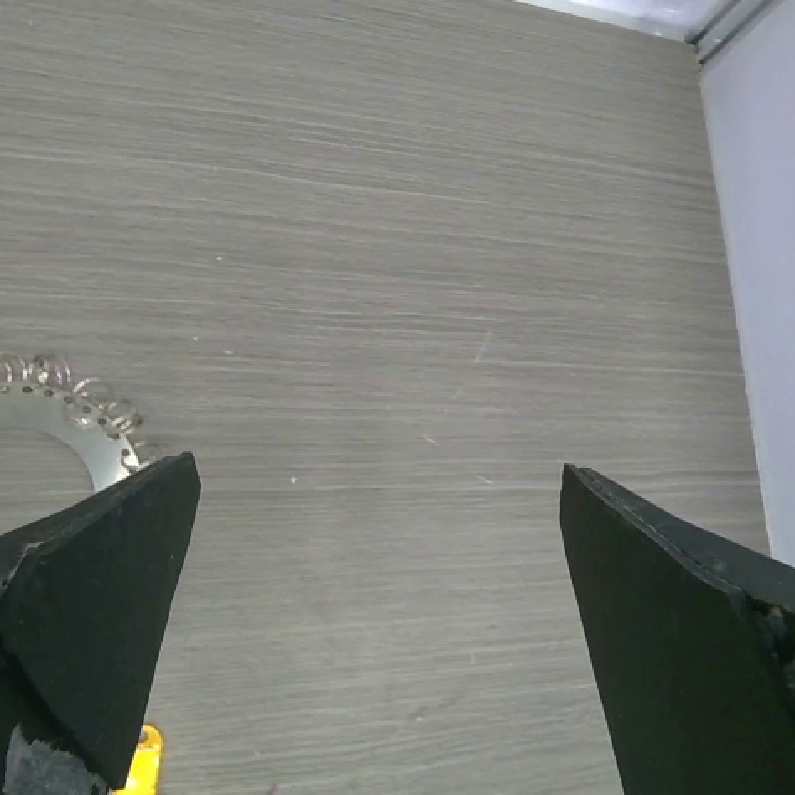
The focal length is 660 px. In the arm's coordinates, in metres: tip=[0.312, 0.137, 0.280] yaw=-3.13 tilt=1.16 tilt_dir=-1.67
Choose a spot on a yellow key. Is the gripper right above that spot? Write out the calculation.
Yellow key: pixel (143, 780)
Going straight down, the gripper lands at: (271, 545)
Gap right in the picture ≈ -0.062 m
Gap up in the picture ≈ -0.124 m
Picture right, in the arm's axes = (cos(yaw), sin(yaw)) = (cos(-3.13), sin(-3.13)) = (-1.000, -0.012)
Picture up, in the arm's axes = (-sin(yaw), cos(yaw)) = (0.012, -1.000)
Move = gap right × picture right + gap up × picture up = -0.062 × (-1.000, -0.012) + (-0.124) × (0.012, -1.000) = (0.061, 0.125) m
Target = tip + move = (0.312, 0.137) + (0.061, 0.125) = (0.373, 0.262) m
Length of the move = √(0.061² + 0.125²) = 0.139 m
Lined up (within 0.02 m)? 0.139 ≥ 0.02, so no
